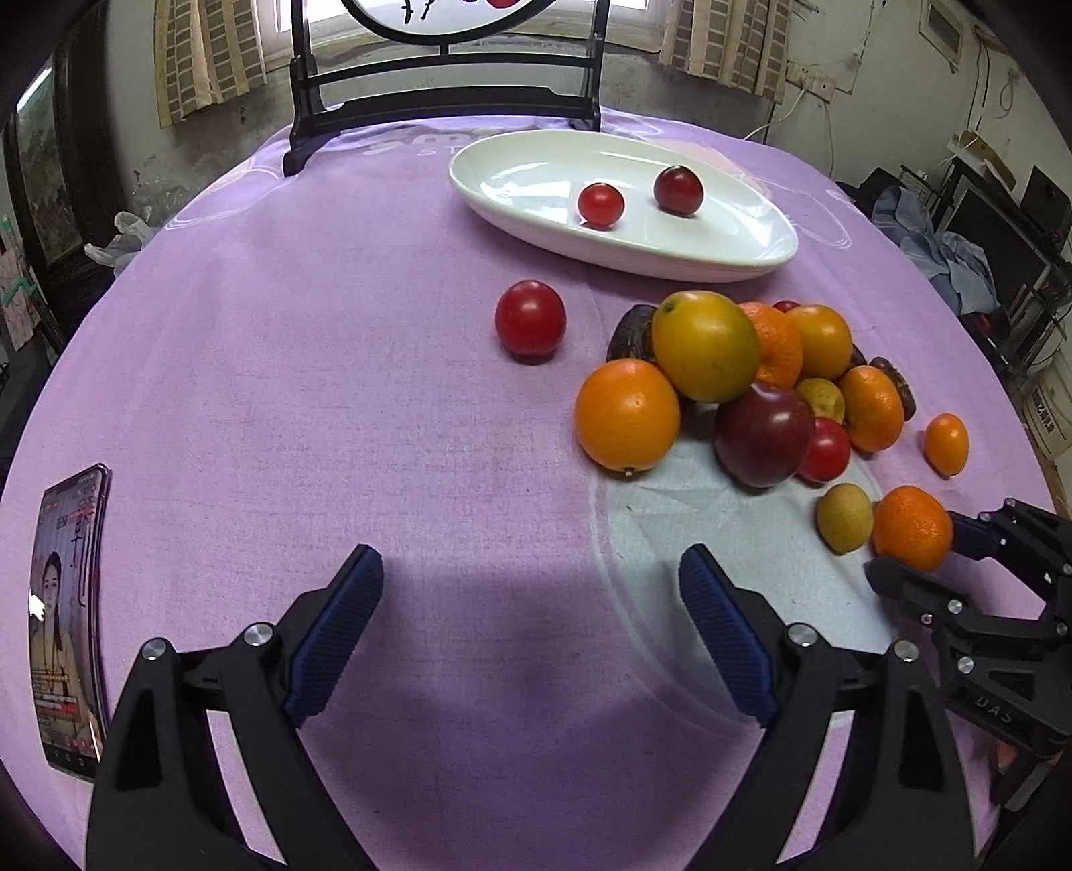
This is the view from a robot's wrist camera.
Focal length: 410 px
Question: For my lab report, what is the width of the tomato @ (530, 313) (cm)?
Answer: 2.9 cm

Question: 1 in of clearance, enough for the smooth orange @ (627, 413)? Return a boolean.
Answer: false

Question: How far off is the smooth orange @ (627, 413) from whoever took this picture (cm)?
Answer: 12.7 cm

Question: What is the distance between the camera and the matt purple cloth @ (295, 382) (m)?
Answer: 0.161 m

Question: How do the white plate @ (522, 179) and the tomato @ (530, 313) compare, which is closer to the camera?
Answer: the tomato

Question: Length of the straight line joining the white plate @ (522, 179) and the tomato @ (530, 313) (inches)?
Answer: 7.6 in

